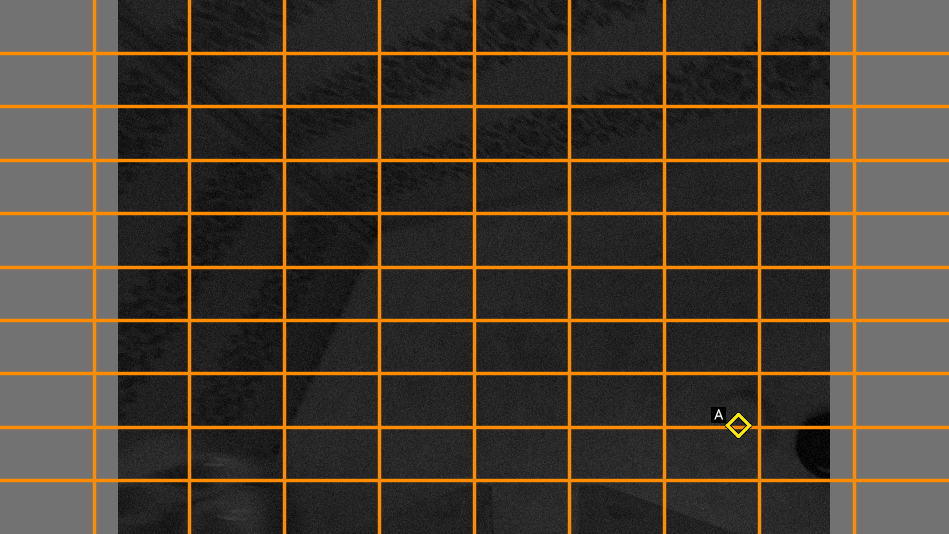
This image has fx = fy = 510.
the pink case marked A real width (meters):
0.05
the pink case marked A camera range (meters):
0.39
